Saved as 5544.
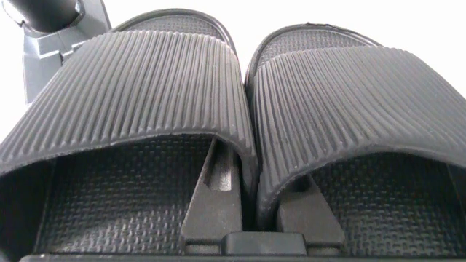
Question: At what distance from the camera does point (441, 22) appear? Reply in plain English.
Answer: Looks like 325 mm.

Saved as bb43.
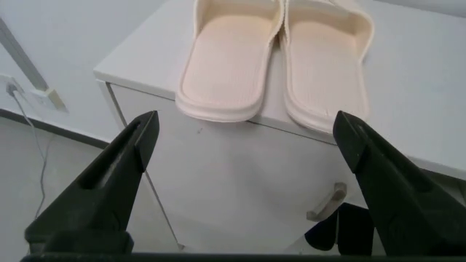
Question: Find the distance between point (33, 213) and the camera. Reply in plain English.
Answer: 780 mm.

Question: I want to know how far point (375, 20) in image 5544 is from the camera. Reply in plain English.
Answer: Somewhere near 345 mm.

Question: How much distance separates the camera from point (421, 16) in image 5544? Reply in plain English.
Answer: Close to 334 mm.

